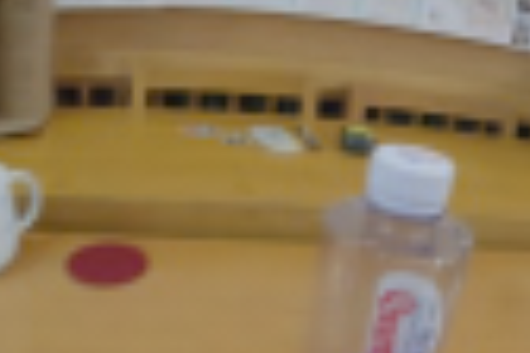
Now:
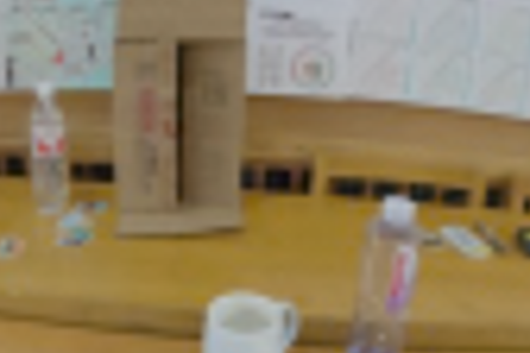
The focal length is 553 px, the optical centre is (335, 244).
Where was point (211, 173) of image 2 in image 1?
[21, 83]
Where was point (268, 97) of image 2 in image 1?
[87, 10]
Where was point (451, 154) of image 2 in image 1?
[281, 62]
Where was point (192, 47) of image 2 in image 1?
out of view
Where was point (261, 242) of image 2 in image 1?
[53, 143]
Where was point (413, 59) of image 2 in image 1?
out of view
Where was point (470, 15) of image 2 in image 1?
out of view
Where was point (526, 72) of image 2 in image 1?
out of view
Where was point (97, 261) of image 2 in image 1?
out of view
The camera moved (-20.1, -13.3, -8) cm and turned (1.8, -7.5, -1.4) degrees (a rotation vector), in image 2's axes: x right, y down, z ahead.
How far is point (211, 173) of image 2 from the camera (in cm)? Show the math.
Match in image 1: (21, 83)
Lens distortion: too large to triangulate
Estimated depth ≈ 95.4 cm
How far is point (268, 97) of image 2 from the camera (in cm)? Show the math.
Match in image 1: (87, 10)
Lens distortion: too large to triangulate
Estimated depth ≈ 105.8 cm
